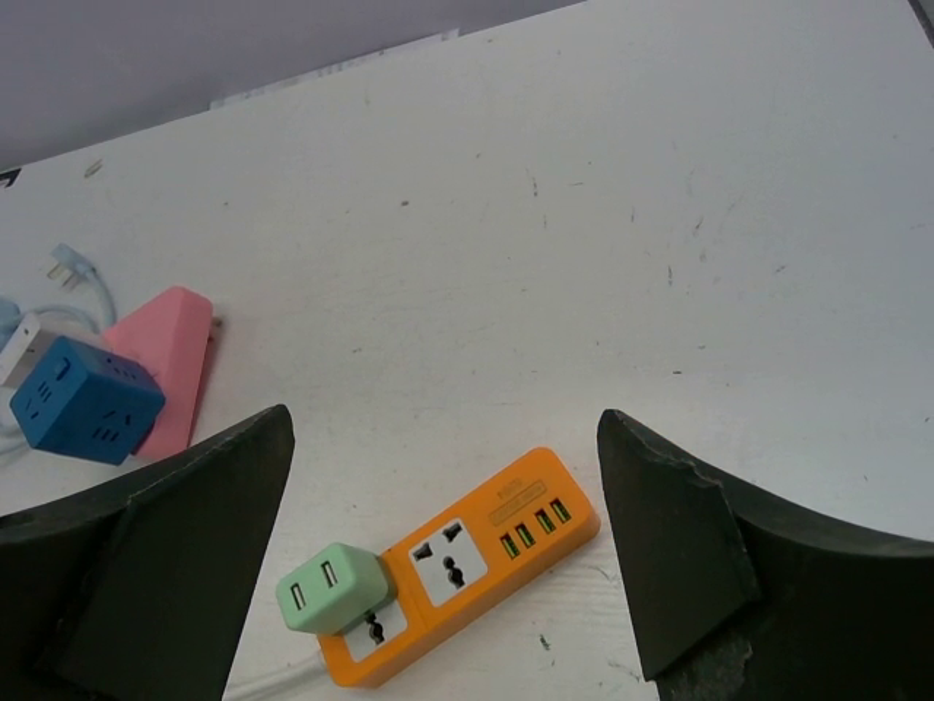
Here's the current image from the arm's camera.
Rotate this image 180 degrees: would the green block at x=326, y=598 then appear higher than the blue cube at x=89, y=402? Yes.
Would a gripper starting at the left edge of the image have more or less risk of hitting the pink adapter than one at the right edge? More.
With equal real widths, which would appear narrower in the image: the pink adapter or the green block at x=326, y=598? The pink adapter.
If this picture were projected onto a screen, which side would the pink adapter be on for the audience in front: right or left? Left.
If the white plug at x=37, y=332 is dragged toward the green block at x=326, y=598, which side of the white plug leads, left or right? Right.
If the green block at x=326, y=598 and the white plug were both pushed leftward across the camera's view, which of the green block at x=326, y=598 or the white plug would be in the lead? The white plug.
